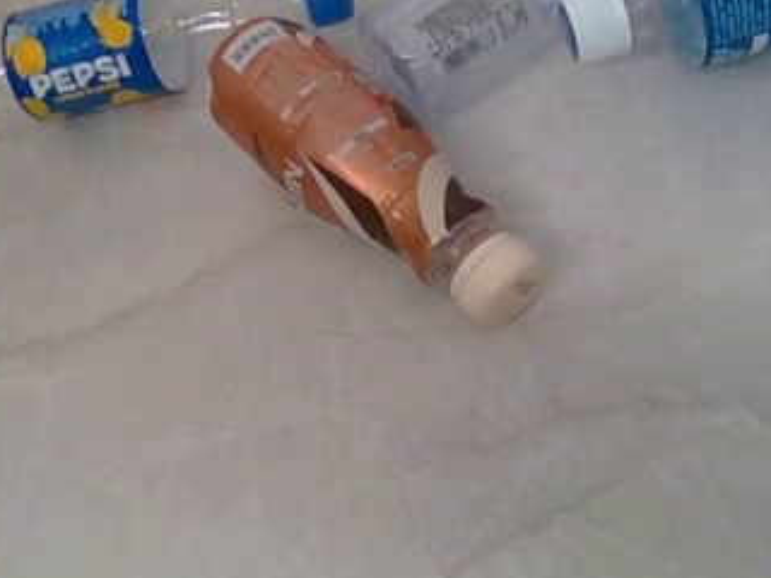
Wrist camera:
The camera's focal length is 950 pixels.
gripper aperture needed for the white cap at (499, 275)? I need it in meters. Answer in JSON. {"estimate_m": 0.031}
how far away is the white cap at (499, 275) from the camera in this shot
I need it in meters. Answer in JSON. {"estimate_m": 0.332}
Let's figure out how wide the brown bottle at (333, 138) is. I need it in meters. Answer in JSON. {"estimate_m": 0.049}
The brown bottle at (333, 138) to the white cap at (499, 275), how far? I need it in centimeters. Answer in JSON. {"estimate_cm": 8.3}
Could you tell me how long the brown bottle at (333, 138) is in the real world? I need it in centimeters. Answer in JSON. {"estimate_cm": 16.5}
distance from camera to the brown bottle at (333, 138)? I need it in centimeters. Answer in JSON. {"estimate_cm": 36.1}
